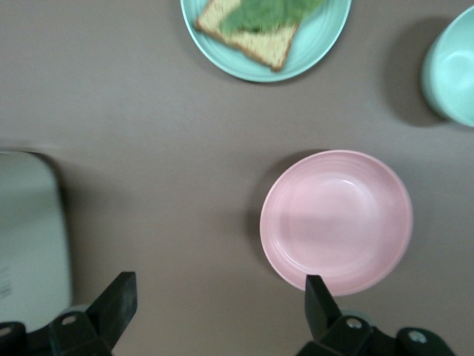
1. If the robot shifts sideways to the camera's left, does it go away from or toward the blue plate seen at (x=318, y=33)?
away from
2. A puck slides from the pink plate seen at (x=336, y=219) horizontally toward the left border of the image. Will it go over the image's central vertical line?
yes
